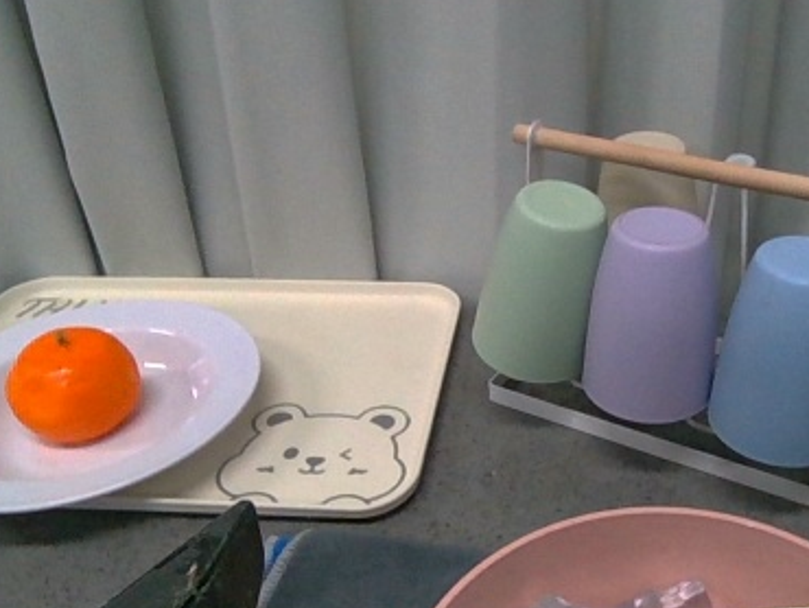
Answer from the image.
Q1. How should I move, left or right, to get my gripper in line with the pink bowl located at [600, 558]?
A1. Right.

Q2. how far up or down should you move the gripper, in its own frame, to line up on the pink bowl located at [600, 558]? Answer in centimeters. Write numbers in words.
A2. Down: twenty centimetres.

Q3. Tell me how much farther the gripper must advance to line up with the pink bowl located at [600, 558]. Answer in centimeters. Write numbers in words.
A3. Twenty centimetres.

